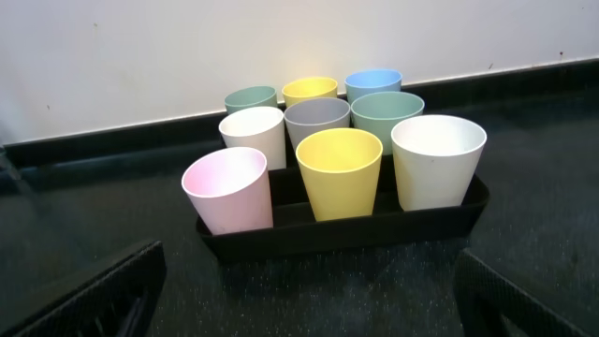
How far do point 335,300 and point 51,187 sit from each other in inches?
20.39

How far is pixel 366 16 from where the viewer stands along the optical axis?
18.93 inches

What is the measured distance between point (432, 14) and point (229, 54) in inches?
13.23

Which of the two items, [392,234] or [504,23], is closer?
[392,234]

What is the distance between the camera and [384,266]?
28.1 cm

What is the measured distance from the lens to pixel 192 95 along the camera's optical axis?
1.777 feet

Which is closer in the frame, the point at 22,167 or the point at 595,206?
the point at 595,206

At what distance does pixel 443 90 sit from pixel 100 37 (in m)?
0.581

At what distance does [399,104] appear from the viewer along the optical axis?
382 millimetres

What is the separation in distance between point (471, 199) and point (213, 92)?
43.4cm

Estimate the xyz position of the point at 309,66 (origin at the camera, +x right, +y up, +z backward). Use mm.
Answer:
(26, 176, -521)

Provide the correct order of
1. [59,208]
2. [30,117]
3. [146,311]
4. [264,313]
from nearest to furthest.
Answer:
[146,311] → [264,313] → [59,208] → [30,117]

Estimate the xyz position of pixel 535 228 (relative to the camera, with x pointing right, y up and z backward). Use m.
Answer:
(0.235, -0.058, -0.292)

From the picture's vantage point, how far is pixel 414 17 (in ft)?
1.586

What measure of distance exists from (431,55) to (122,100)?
1.808 ft

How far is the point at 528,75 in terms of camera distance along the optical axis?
0.519 m

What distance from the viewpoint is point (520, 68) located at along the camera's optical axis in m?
0.526

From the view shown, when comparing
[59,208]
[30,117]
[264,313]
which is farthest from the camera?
[30,117]

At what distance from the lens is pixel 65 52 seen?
497mm

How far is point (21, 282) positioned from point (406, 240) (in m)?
0.422

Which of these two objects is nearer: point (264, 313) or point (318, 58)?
point (264, 313)

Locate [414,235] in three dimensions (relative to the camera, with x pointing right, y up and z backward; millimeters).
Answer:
(115, -64, -291)

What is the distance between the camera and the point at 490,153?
407 mm
